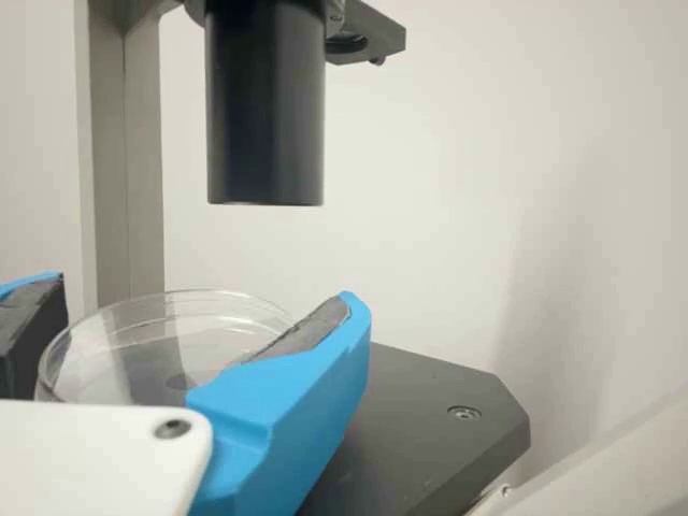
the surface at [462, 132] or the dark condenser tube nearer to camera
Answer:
the dark condenser tube
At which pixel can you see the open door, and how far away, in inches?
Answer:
I don't see the open door anywhere in the frame.
